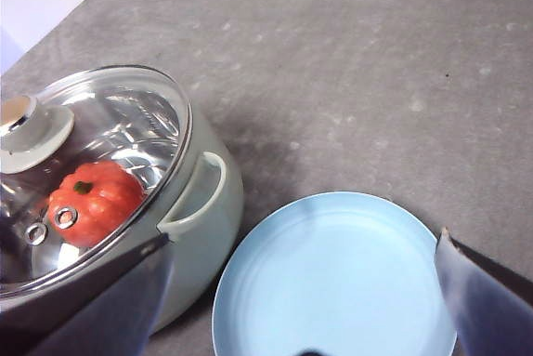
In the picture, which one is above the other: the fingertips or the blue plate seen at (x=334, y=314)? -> The fingertips.
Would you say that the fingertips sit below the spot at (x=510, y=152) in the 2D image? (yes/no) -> Yes.
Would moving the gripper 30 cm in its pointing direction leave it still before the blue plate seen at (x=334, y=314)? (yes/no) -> No.
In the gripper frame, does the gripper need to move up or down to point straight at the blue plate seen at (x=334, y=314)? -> Down.
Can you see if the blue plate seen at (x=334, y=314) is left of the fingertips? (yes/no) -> No.
